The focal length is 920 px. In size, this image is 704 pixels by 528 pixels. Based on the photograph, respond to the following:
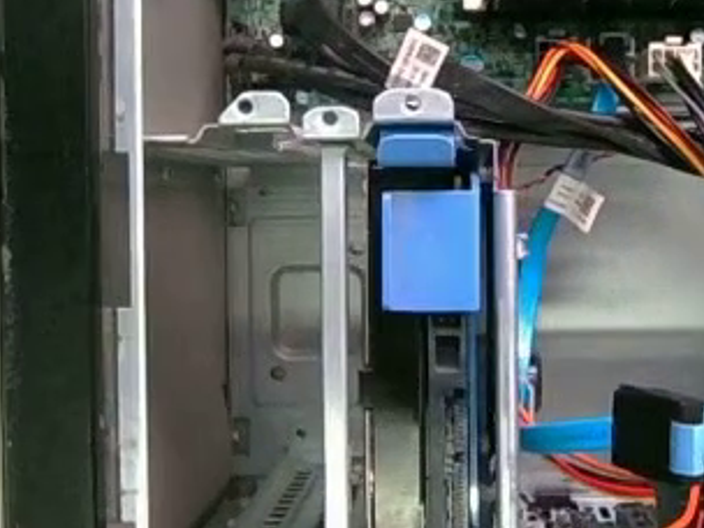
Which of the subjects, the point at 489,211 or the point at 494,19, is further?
the point at 494,19

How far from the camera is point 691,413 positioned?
0.459ft

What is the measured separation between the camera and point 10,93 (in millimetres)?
189

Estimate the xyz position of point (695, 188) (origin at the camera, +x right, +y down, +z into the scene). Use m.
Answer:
(0.133, -0.029, 0.341)

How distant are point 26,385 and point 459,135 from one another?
0.101 m

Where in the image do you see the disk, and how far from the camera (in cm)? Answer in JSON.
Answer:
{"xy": [429, 445], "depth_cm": 20.6}

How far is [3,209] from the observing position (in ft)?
0.628

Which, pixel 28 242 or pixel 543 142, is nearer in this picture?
pixel 28 242

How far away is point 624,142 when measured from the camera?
27.3cm

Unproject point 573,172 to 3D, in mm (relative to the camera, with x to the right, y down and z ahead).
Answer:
(72, -30, 293)

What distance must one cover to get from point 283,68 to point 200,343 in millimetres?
96

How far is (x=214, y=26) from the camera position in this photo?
0.332 metres

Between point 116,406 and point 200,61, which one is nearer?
point 116,406

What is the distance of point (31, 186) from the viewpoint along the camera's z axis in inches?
7.49

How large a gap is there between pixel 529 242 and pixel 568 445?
78 millimetres

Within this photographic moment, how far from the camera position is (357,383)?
20.9cm

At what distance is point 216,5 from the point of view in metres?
0.332

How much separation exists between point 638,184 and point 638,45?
2.16 inches
